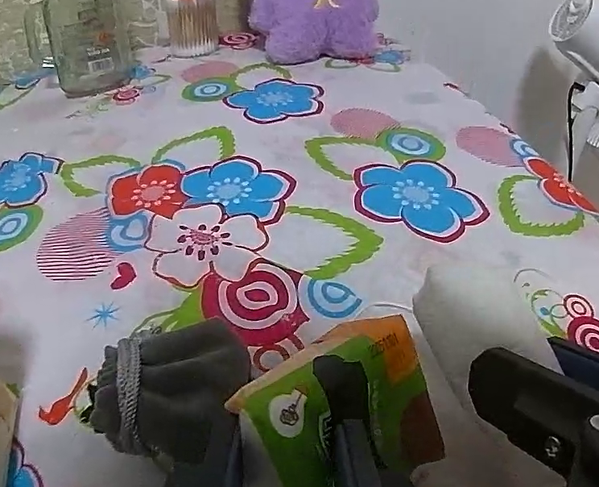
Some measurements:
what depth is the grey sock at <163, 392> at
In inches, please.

6.0 inches

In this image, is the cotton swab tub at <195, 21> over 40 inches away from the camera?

no

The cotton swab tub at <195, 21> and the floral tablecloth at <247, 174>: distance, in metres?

0.281 metres

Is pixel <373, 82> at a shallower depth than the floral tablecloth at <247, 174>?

no

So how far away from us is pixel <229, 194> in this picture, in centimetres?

30.1 centimetres

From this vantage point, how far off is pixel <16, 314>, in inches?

8.9 inches

